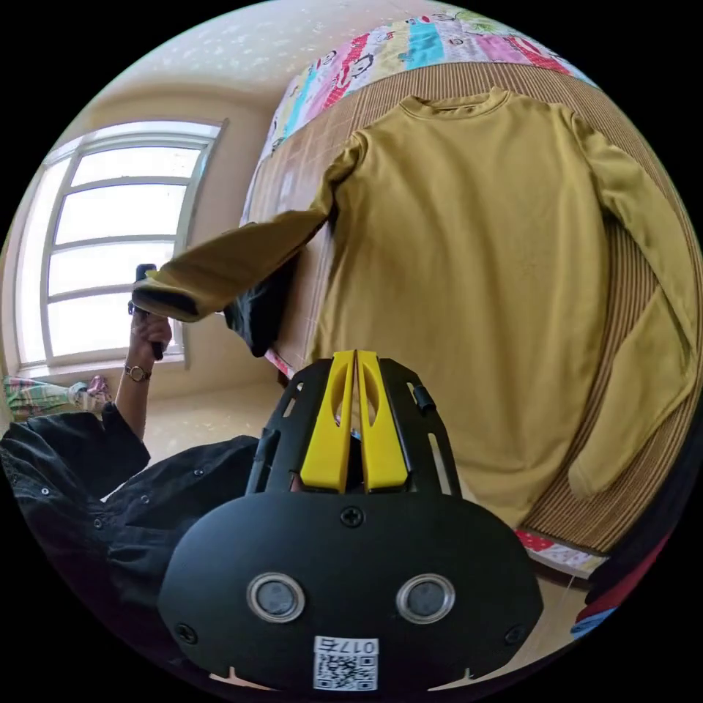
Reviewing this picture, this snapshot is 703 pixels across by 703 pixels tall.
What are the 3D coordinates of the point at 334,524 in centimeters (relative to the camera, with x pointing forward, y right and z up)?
(4.2, -0.5, -4.2)

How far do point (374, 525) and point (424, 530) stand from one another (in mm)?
13

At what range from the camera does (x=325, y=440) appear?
70 millimetres

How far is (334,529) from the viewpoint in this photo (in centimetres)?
4.1

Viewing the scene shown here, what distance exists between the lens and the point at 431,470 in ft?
0.196

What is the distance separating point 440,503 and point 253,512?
5.2 cm

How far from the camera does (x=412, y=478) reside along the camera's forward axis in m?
0.058

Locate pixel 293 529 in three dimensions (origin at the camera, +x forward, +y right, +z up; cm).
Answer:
(4.0, -1.5, -4.4)

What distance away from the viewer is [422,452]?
0.065m

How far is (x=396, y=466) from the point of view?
2.46 inches

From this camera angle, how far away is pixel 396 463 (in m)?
0.063

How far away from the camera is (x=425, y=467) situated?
0.061 metres

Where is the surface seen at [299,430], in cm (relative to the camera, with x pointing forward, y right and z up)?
(7.3, -2.0, -2.7)

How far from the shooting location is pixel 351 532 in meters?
0.040
